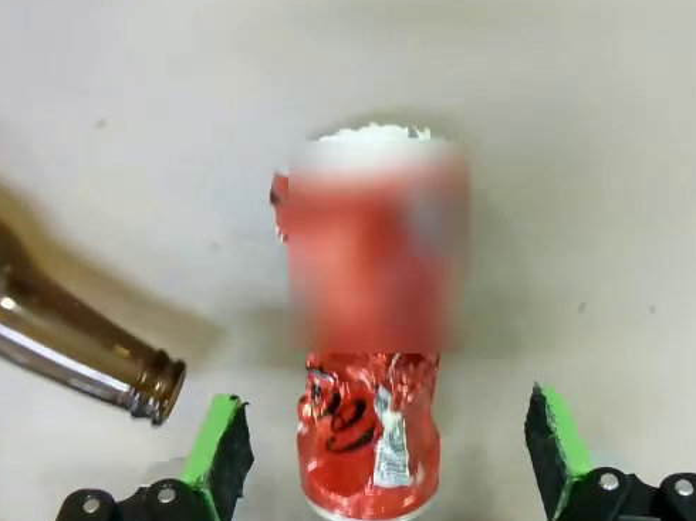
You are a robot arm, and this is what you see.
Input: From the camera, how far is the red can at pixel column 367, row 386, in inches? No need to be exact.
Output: Depth: 6 in.
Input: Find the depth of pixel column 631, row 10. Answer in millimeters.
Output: Approximately 157 mm.
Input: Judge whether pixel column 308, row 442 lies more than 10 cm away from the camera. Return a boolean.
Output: true
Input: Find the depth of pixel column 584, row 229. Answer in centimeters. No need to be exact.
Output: I'd estimate 18 cm.
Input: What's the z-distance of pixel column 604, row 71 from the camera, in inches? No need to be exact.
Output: Looks like 6 in.
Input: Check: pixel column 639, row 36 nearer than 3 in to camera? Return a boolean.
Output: false
